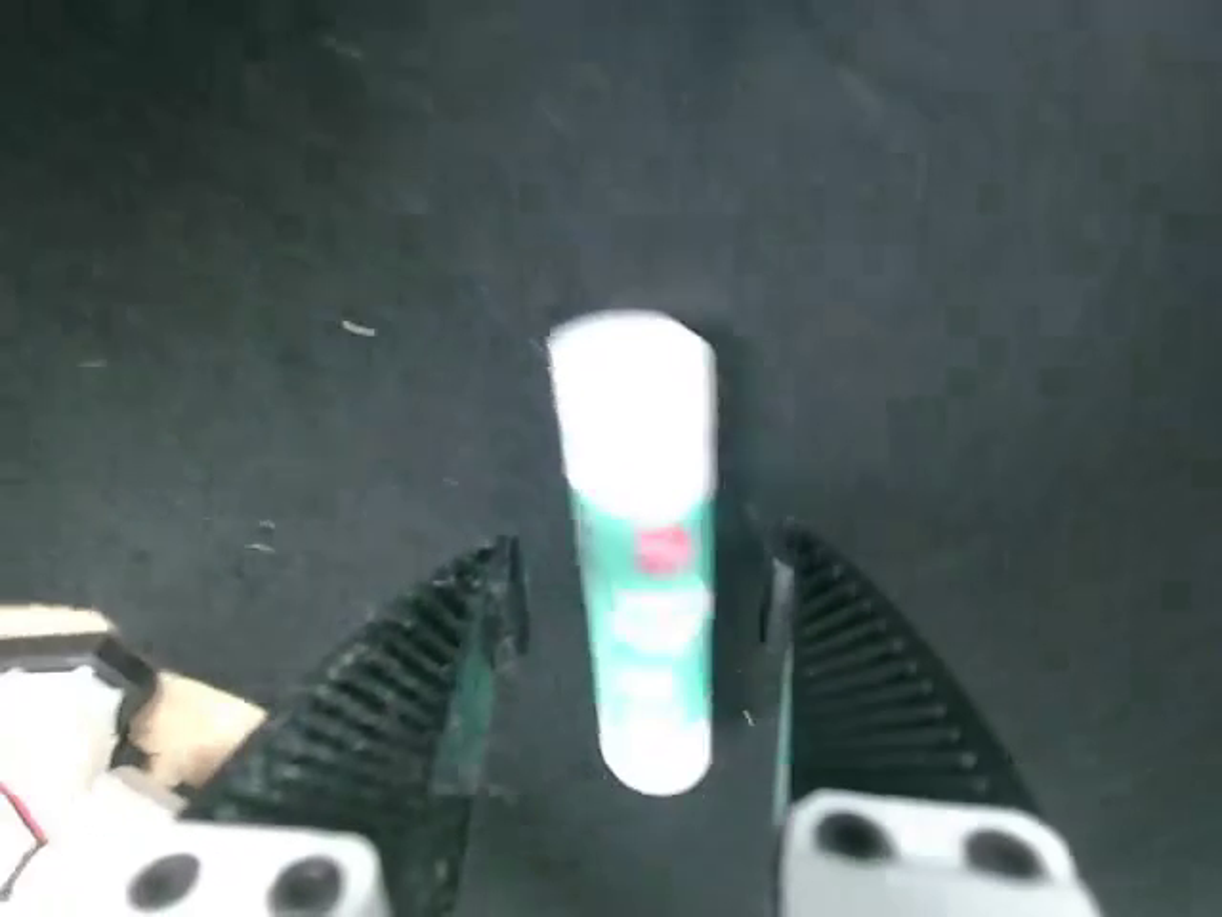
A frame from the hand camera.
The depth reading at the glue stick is 5 inches.
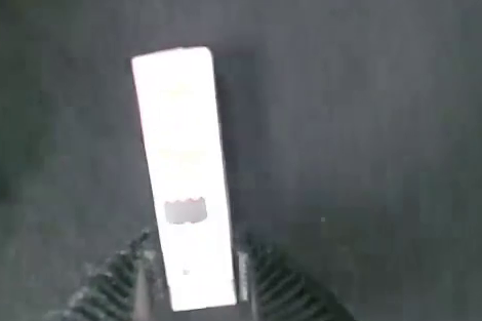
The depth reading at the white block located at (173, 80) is 5 inches.
